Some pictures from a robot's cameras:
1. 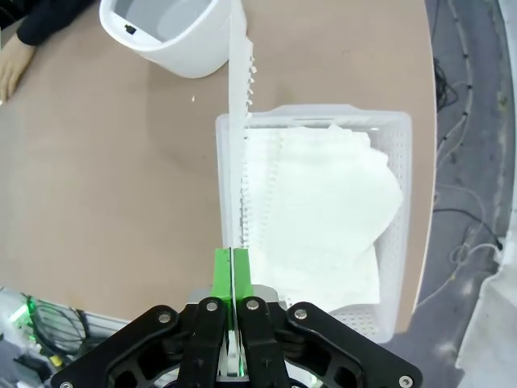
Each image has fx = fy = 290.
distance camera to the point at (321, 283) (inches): 15
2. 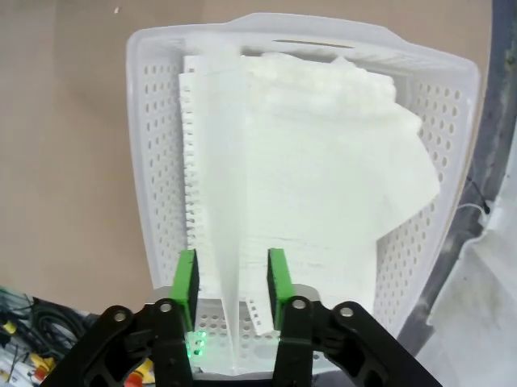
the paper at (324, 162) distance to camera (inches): 9
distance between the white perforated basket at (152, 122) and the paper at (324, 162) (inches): 5
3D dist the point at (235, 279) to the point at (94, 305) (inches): 8
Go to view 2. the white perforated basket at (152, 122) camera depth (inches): 7
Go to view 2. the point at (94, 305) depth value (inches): 13
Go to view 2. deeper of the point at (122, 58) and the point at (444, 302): point at (444, 302)
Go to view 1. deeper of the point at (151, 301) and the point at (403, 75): point at (151, 301)
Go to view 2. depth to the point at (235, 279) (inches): 11
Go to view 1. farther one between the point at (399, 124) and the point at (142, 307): point at (142, 307)
